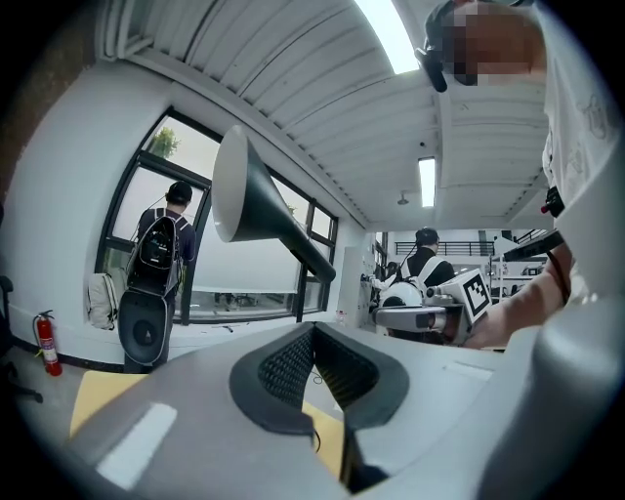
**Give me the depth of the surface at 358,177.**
approx. 236.6cm

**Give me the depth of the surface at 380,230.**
approx. 389.3cm

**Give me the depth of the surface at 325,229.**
approx. 322.7cm

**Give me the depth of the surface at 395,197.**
approx. 269.1cm

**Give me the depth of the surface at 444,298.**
approx. 17.1cm

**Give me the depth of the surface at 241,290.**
approx. 171.8cm

